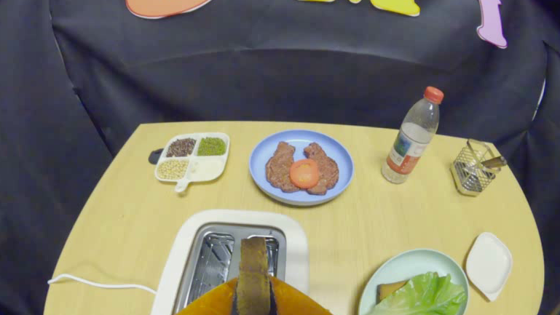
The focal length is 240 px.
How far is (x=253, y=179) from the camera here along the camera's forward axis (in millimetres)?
411

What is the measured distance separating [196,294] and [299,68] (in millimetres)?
620

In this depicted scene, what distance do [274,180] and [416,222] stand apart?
28.9cm

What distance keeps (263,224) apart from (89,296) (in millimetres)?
362

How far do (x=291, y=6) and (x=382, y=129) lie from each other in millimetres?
448

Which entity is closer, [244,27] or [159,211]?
[159,211]

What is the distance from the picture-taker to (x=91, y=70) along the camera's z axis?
50.7cm

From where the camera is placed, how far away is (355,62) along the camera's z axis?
584mm

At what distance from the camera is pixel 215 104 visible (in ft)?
2.17

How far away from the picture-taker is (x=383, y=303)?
0.773ft

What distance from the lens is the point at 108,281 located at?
25.3cm

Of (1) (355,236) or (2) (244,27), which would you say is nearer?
(1) (355,236)

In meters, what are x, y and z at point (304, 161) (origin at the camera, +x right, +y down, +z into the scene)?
(0.047, 0.007, 0.448)

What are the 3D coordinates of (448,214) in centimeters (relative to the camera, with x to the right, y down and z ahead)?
(36.1, 12.5, 38.2)

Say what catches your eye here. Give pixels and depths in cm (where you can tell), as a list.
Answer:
- divided white dish [191, 158]: 45.9 cm
- wooden table [128, 217]: 36.8 cm
- blue plate [263, 185]: 42.1 cm
- pale green plate [405, 265]: 29.0 cm
- white toaster [231, 254]
- white cable [100, 285]

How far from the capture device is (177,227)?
360 mm

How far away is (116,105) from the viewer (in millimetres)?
619

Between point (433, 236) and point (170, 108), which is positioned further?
point (170, 108)
